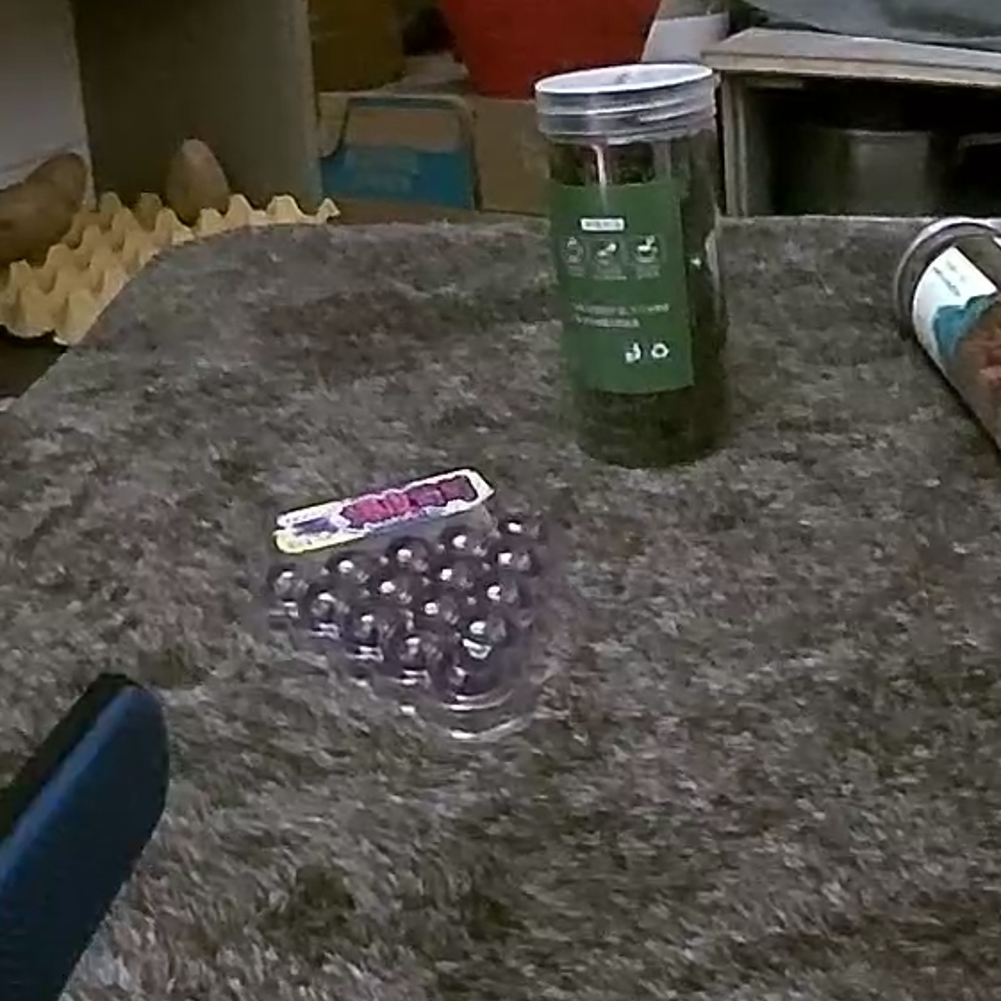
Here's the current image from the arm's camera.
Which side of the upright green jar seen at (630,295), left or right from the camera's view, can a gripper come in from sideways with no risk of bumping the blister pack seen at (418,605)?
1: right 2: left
1
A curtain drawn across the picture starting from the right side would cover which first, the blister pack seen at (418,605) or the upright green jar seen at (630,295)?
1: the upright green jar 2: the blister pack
1
